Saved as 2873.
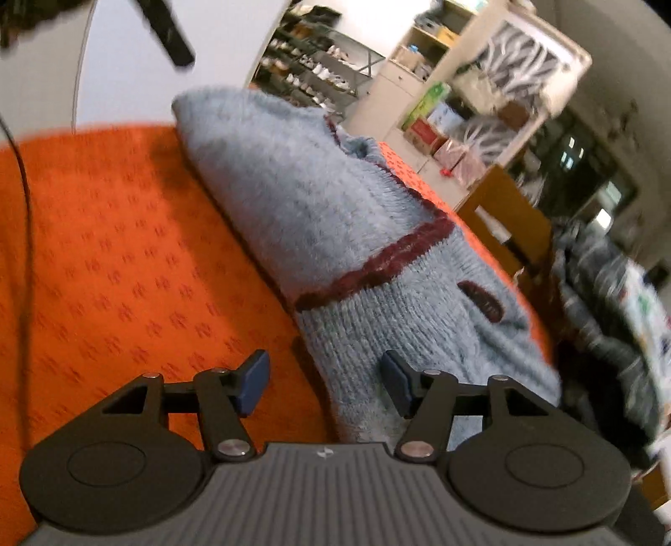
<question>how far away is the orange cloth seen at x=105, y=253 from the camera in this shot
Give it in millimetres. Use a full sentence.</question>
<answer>Seen from the camera, the orange cloth seen at x=105, y=253 lies at a depth of 178 mm.</answer>
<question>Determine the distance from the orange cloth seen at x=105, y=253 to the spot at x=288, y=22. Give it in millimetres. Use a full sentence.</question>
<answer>Taking depth into account, the orange cloth seen at x=105, y=253 and the spot at x=288, y=22 are 3240 mm apart.</answer>
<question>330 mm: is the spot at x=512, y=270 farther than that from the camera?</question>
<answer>Yes</answer>
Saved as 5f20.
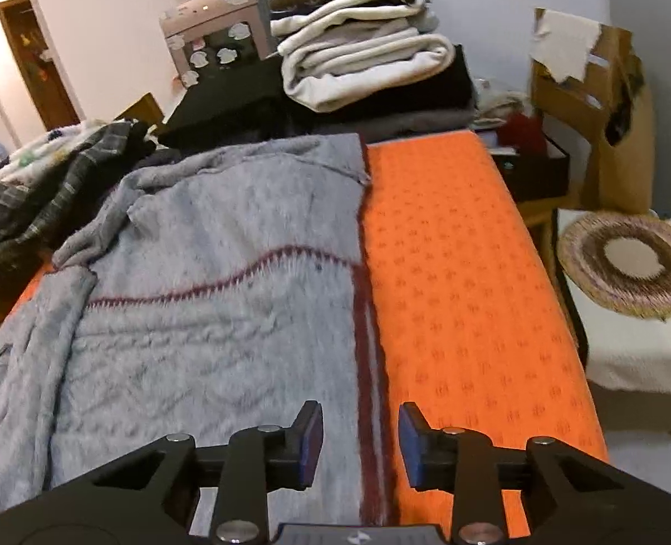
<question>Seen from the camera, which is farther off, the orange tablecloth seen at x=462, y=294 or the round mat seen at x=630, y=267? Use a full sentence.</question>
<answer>Between the orange tablecloth seen at x=462, y=294 and the round mat seen at x=630, y=267, the object deeper in the scene is the round mat.</answer>
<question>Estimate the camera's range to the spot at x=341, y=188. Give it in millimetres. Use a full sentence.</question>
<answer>The spot at x=341, y=188 sits 473 mm from the camera.</answer>
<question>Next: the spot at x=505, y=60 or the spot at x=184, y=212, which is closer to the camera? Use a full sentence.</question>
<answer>In this photo, of the spot at x=505, y=60 and the spot at x=184, y=212, the one closer to the camera is the spot at x=184, y=212.</answer>
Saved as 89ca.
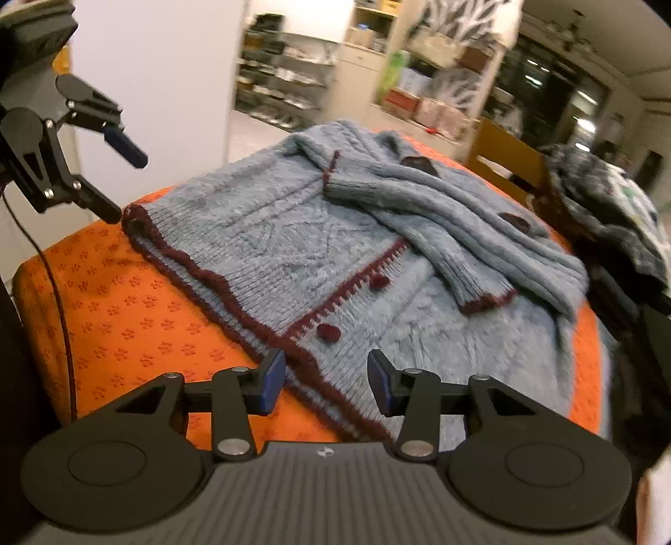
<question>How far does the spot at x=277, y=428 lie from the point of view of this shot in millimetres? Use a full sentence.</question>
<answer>The spot at x=277, y=428 sits 187 mm from the camera.</answer>
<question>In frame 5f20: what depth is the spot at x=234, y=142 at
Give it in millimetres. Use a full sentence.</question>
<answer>The spot at x=234, y=142 sits 648 mm from the camera.</answer>
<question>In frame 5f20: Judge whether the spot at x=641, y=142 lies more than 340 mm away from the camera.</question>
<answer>Yes</answer>
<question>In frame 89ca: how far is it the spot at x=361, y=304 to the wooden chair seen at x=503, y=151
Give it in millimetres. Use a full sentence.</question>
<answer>The actual distance between the spot at x=361, y=304 and the wooden chair seen at x=503, y=151 is close to 733 mm.</answer>
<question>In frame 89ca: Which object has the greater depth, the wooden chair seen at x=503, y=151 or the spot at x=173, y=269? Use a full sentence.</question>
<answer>Of the wooden chair seen at x=503, y=151 and the spot at x=173, y=269, the one farther from the camera is the wooden chair seen at x=503, y=151.</answer>
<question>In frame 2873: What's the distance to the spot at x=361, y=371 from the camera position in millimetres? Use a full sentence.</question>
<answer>The spot at x=361, y=371 has a depth from the camera of 152 mm.</answer>
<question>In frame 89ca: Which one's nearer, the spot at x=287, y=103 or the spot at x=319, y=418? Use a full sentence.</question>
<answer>In the depth comparison of the spot at x=287, y=103 and the spot at x=319, y=418, the closer one is the spot at x=319, y=418.</answer>
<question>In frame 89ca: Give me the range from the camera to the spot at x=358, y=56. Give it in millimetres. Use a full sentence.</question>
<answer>The range from the camera to the spot at x=358, y=56 is 2049 mm.</answer>
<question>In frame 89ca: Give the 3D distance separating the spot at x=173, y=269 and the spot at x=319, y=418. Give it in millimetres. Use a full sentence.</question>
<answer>The spot at x=319, y=418 lies at a distance from the spot at x=173, y=269 of about 165 mm.</answer>
